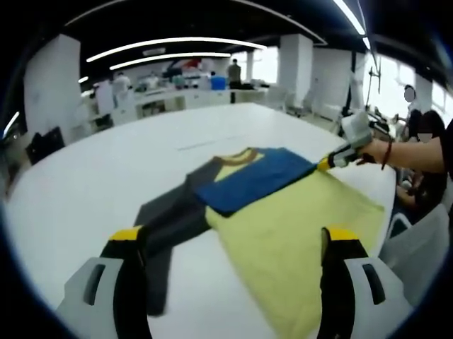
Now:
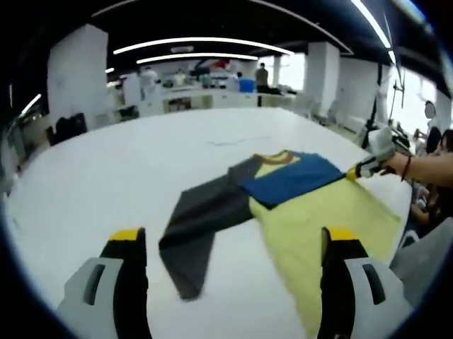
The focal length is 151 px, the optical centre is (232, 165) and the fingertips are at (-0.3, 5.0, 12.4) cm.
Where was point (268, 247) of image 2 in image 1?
[230, 258]
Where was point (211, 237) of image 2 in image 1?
[168, 253]
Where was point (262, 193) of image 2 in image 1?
[219, 200]
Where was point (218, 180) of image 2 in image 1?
[175, 190]
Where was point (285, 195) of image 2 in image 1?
[246, 198]
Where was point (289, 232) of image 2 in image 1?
[252, 240]
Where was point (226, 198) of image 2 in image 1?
[183, 209]
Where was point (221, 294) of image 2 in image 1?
[184, 310]
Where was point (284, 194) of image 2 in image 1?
[244, 198]
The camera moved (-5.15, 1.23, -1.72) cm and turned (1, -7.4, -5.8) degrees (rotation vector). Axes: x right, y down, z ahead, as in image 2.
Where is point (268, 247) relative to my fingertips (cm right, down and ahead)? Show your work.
Match in image 1: (230, 258)
Lens distortion: too large to triangulate
Depth ~ 20.0 cm
Right of the camera ~ 5.5 cm
Down from the camera ~ 12.5 cm
From the fingertips = (right, down, depth) - fingertips = (5.5, 12.5, 20.0) - (-0.3, 5.0, 12.4) = (5.8, 7.5, 7.6) cm
Would closing now pinch that exact spot? no
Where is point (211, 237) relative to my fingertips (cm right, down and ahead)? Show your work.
Match in image 1: (168, 253)
Lens distortion: too large to triangulate
Depth ~ 21.4 cm
Right of the camera ~ -3.3 cm
Down from the camera ~ 11.2 cm
From the fingertips = (right, down, depth) - fingertips = (-3.3, 11.2, 21.4) - (-0.3, 5.0, 12.4) = (-3.0, 6.2, 9.0) cm
Would closing now pinch that exact spot? no
